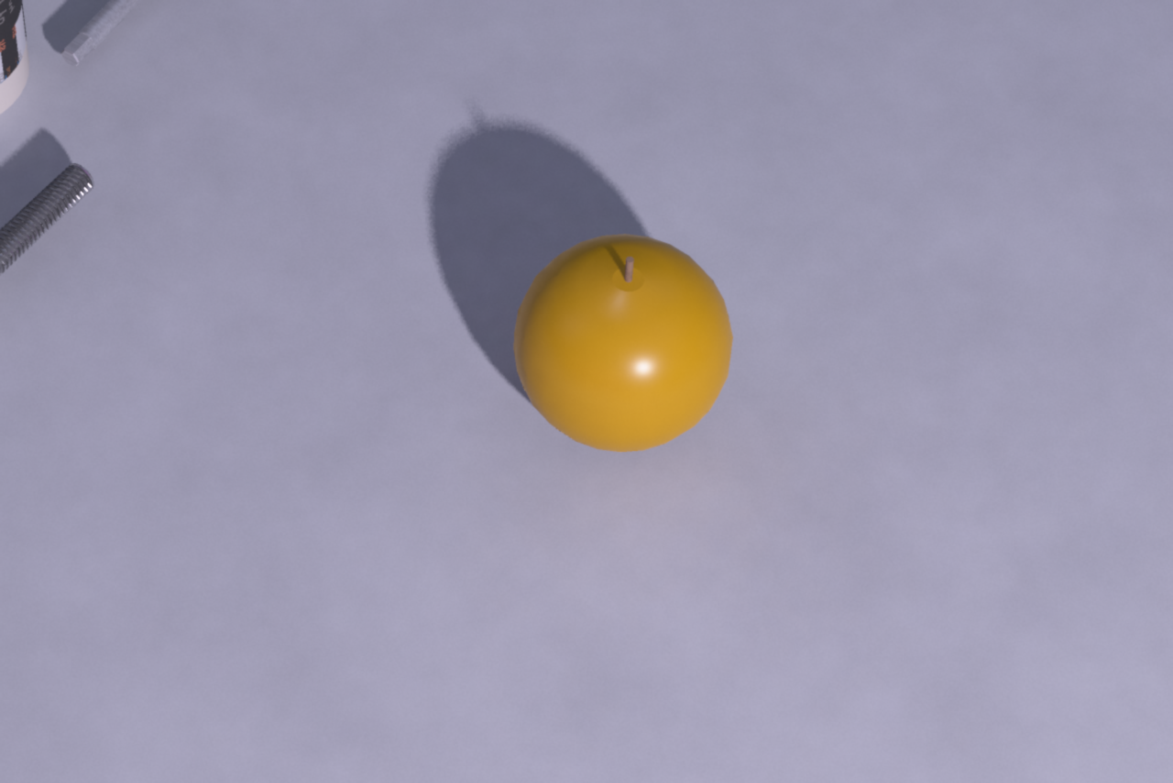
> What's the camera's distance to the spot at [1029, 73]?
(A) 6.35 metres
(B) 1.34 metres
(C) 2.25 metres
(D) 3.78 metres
(B) 1.34 metres
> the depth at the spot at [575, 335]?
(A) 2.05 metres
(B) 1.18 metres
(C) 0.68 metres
(B) 1.18 metres
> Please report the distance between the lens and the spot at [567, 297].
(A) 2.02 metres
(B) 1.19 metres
(B) 1.19 metres
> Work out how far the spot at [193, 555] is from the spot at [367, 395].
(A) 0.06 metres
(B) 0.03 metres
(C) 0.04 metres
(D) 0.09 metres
(D) 0.09 metres
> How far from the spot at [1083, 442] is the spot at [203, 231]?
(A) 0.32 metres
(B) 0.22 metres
(A) 0.32 metres
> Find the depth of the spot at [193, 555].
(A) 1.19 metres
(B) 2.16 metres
(A) 1.19 metres
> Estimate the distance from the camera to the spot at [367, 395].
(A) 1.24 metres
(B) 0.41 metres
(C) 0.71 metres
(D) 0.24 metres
(A) 1.24 metres
